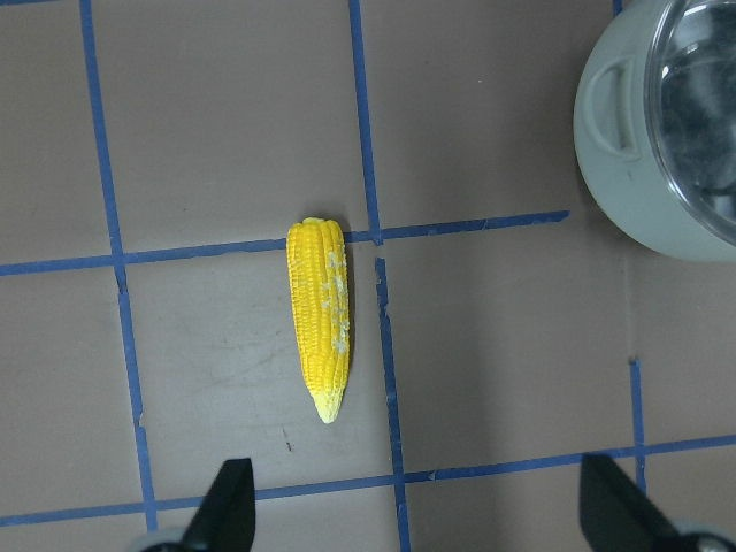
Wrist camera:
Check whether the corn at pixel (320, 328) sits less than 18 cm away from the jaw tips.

no

